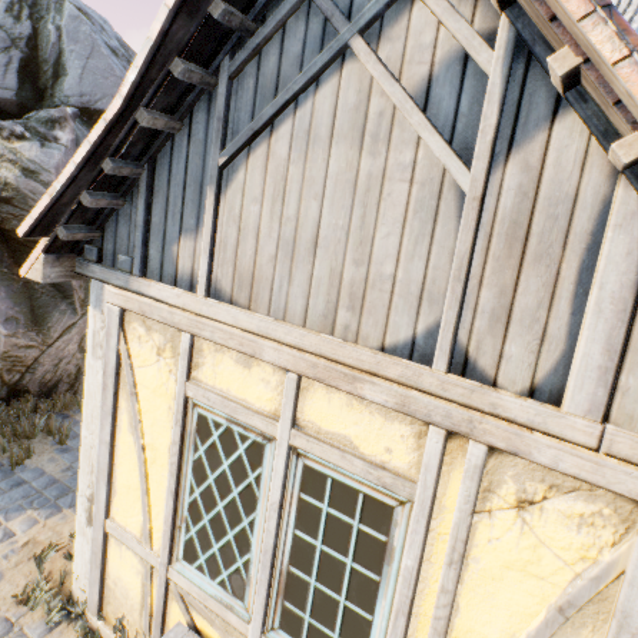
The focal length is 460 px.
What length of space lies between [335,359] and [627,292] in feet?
4.56

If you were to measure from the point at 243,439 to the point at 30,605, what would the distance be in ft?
9.60

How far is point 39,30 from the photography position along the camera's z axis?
7.16 m

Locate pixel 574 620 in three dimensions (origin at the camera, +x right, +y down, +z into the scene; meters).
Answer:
(1.13, 1.32, 2.19)

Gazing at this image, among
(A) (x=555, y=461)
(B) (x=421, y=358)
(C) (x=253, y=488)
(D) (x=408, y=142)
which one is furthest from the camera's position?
(C) (x=253, y=488)

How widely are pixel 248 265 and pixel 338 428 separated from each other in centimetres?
111

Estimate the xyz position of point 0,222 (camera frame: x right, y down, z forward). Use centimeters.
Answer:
(-477, -146, 672)

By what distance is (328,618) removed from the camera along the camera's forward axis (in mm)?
2905

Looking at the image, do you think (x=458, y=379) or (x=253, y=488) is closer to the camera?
(x=458, y=379)

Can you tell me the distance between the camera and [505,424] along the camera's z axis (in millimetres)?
2137

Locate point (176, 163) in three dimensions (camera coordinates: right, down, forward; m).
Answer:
(-0.96, -1.05, 3.00)

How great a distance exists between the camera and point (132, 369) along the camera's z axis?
3.48m

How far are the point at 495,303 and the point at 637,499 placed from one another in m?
0.94

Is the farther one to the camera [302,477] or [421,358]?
[302,477]

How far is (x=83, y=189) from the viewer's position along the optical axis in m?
3.04

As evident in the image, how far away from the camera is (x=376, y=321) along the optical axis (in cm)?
245

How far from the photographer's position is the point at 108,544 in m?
3.97

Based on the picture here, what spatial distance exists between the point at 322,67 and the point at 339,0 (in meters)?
0.35

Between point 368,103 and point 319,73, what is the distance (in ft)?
1.12

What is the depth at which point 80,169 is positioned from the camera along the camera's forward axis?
2.87 m

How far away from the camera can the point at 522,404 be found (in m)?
2.11

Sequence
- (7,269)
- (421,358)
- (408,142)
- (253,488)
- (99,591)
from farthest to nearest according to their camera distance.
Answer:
(7,269) → (99,591) → (253,488) → (421,358) → (408,142)

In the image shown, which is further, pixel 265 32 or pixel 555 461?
pixel 265 32
